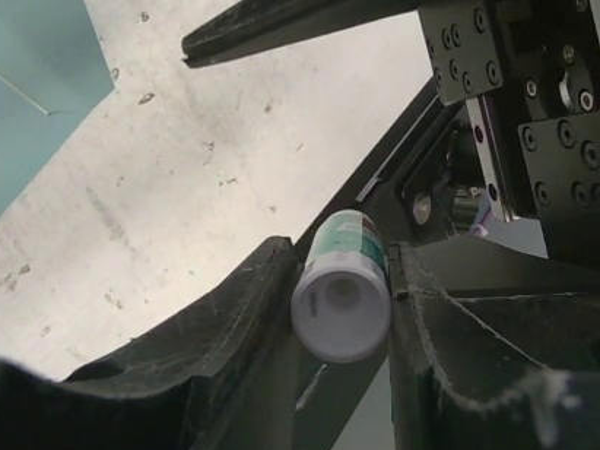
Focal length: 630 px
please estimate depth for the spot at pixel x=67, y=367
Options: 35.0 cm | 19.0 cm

35.0 cm

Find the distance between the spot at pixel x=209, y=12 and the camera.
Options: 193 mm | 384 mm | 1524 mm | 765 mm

384 mm

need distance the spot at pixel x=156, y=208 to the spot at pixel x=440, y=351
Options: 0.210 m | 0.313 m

0.313 m

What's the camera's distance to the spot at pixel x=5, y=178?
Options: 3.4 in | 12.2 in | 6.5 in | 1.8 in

12.2 in

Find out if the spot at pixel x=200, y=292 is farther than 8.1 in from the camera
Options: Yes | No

Yes

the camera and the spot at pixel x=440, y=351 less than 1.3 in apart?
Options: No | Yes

No

